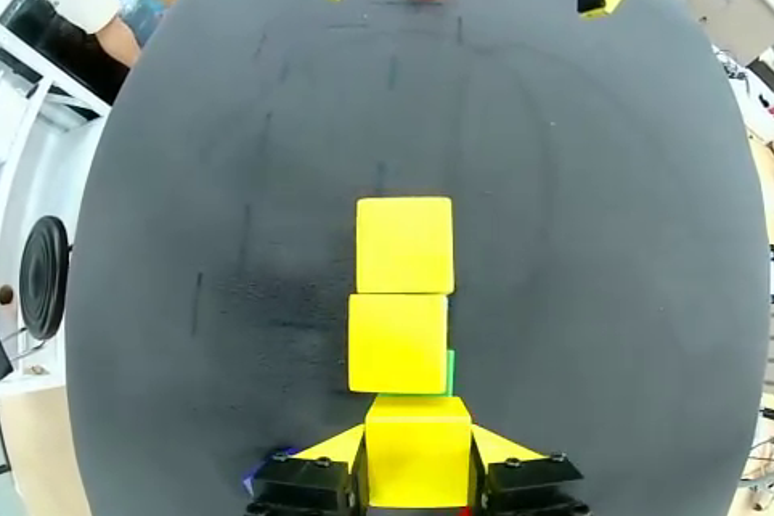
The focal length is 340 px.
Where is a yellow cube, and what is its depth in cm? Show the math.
Location: (403, 233)
Edges: (357, 245), (452, 245)
Apparent span = 452 - 357 = 95 px
Actual span ≈ 3.0 cm
Depth = focal length × actual span / apparent span = 340 × 3.0 / 95 = 10.7 cm
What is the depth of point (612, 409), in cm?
19.1
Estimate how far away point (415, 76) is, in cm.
20.0
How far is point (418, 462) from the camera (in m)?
0.096
